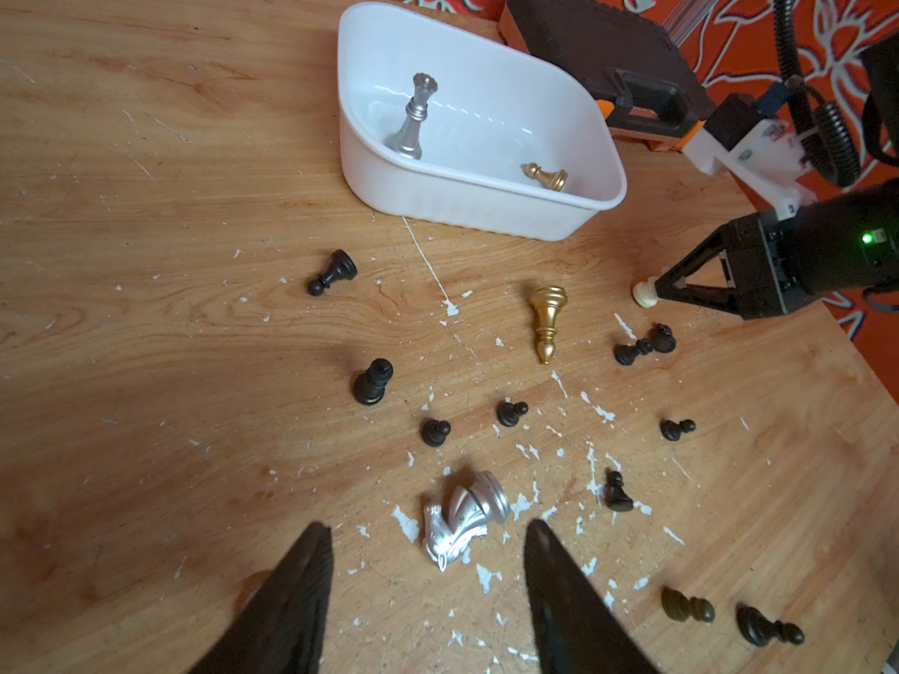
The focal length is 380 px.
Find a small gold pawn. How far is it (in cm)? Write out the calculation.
Position in the image: (545, 176)
Edge pixels: (523, 172), (565, 182)
Size in the image = √((565 − 523)² + (182 − 172)²) = 43 px
True size ≈ 4.1 cm
Distance from the camera = focal length × true size / size in the image = 380 × 4.1 / 43 = 36.2 cm
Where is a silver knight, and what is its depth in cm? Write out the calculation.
Position in the image: (463, 518)
Edge pixels: (425, 546), (501, 485)
Size in the image = √((501 − 425)² + (546 − 485)²) = 97 px
True size ≈ 5.2 cm
Distance from the camera = focal length × true size / size in the image = 380 × 5.2 / 97 = 20.4 cm
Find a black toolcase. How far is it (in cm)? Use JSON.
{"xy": [599, 46], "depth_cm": 44.2}
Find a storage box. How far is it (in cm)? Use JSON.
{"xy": [463, 195], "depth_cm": 27.8}
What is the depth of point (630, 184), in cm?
45.3
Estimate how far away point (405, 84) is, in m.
0.354
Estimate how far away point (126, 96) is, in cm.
26.5
